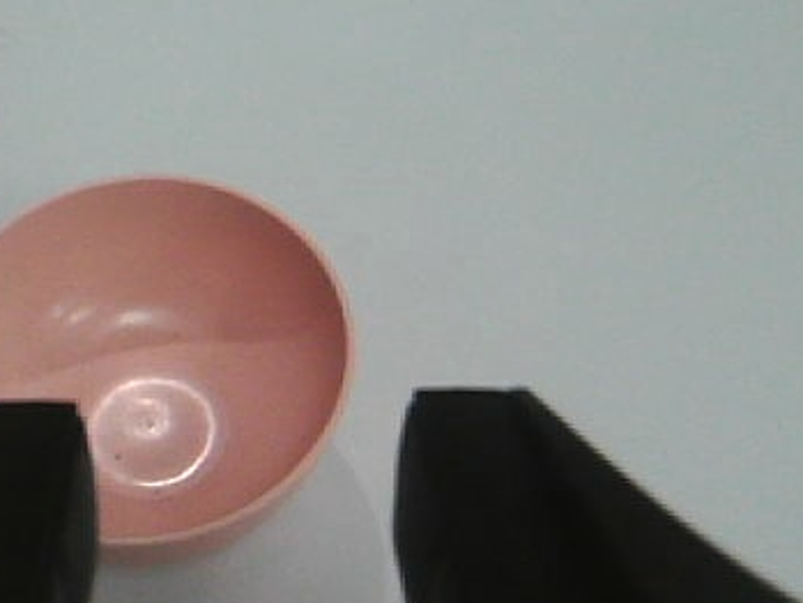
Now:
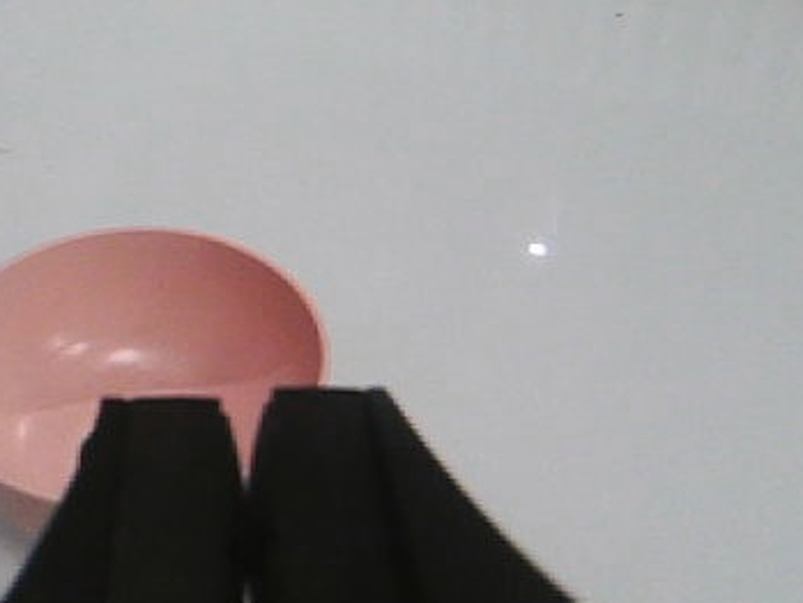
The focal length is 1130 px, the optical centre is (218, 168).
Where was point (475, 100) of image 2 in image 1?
out of view
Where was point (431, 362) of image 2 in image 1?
[462, 296]
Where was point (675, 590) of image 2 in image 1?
hidden
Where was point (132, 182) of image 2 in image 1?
[138, 70]
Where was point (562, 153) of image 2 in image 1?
[615, 19]
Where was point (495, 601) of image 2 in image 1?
on the gripper
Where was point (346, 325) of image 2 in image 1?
[371, 251]
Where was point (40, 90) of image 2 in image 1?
out of view
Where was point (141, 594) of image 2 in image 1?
on the gripper
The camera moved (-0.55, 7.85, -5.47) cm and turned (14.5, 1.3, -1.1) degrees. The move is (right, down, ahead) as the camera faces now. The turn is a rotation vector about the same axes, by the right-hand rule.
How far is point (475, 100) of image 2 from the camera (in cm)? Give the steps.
Match in image 1: out of view, so can't triangulate
Estimated depth ≈ 63.9 cm
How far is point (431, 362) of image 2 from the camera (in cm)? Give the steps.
Match in image 1: (462, 296)
Lens distortion: small
With the camera's turn undone = (462, 296) rotated by (-14.5, -1.3, 1.1) degrees = (444, 604)
Disparity in y = 604 - 362 = 242 px
Pixels from centre = 604 - 168 = 436 px
Depth = (focal length × move down - pixels from centre × move ahead) / disparity = (1130 × 7.85 - 436 × (-5.47)) / 242 = (8870.5 - (-2384.92)) / 242 = 11255.42 / 242 = 46.5 cm
